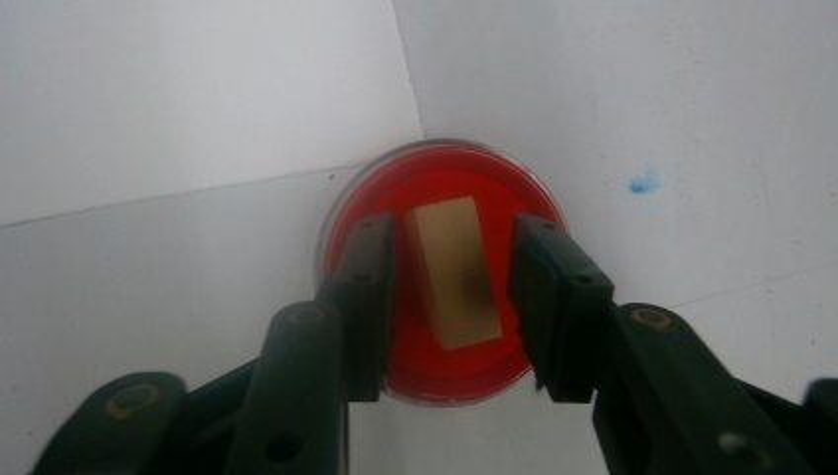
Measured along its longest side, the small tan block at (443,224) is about 3.3 cm.
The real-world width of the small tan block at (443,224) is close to 1.6 cm.
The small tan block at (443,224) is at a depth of 9.8 cm.
